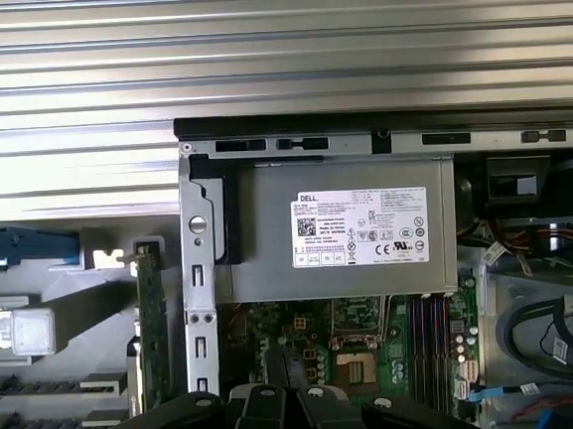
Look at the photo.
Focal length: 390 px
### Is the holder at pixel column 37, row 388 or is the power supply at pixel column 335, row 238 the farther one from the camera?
holder

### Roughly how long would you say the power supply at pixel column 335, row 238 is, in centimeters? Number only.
12

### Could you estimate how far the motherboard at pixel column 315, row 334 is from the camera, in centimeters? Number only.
36

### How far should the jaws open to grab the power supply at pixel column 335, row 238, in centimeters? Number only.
8

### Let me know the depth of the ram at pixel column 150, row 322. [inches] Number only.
12

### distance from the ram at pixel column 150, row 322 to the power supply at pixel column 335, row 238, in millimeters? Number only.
173

